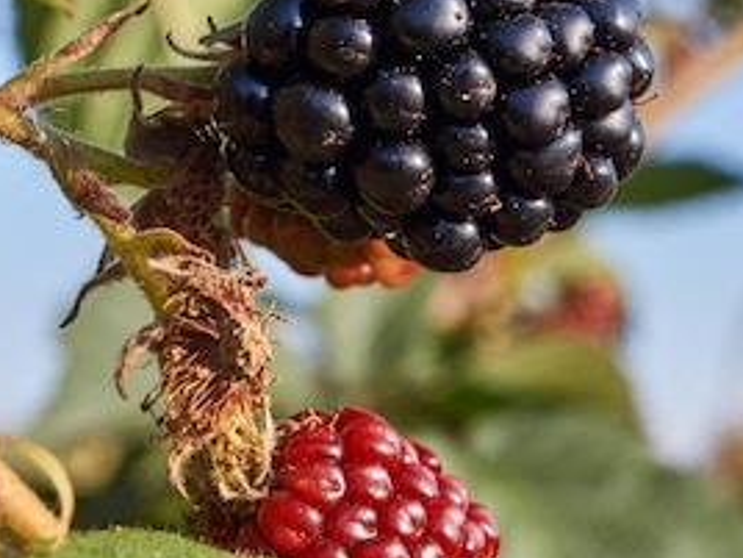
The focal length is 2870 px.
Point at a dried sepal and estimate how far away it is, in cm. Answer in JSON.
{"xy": [209, 378], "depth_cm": 15.7}
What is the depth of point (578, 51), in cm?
16.8
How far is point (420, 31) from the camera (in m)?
0.165
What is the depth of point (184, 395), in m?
0.157
